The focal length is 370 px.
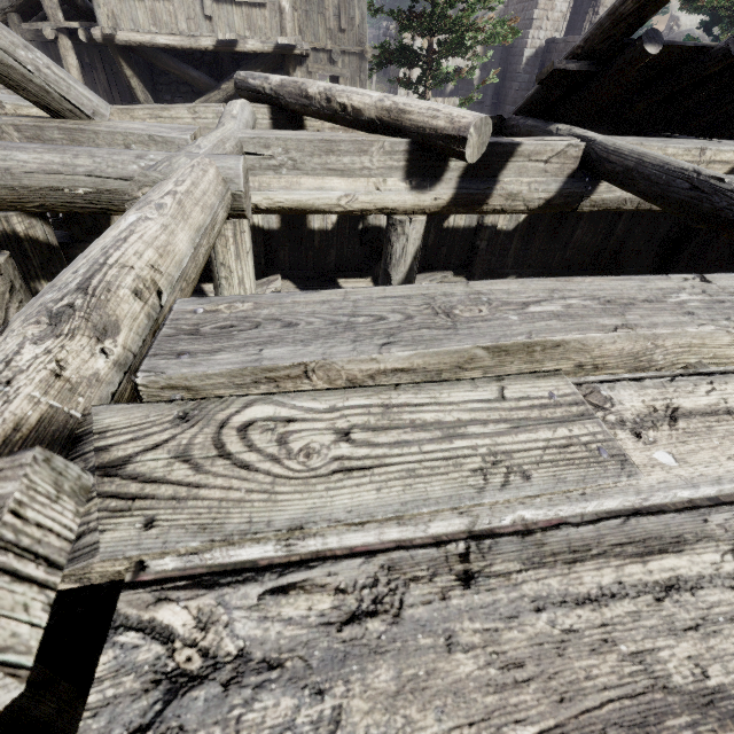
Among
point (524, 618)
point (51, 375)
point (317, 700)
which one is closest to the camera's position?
point (317, 700)

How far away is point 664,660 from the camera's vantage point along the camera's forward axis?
60 cm

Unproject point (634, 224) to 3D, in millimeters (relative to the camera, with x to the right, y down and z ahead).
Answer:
(5986, -3192, 8203)

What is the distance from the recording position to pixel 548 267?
343 inches

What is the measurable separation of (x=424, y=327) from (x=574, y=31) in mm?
37193

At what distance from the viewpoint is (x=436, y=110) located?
3.93 m

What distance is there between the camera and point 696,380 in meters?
1.18

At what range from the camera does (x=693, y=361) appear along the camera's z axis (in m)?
1.27

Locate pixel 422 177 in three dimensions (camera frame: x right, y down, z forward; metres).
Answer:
(0.69, -2.34, 4.53)

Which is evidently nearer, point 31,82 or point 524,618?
point 524,618

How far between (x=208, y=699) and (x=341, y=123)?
19.1 ft

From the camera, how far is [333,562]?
27.1 inches

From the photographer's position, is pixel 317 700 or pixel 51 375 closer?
pixel 317 700

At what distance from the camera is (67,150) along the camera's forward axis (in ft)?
8.42

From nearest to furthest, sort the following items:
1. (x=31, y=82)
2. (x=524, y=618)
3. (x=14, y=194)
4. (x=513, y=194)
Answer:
(x=524, y=618) < (x=14, y=194) < (x=31, y=82) < (x=513, y=194)

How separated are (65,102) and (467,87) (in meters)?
30.3

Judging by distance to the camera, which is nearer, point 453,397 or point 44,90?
point 453,397

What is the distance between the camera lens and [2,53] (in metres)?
3.23

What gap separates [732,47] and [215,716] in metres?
7.49

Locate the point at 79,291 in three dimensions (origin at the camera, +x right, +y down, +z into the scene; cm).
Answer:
(-88, -23, 112)

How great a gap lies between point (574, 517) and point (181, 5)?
13.8m

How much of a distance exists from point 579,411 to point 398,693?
0.81m

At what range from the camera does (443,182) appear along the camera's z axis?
4578mm
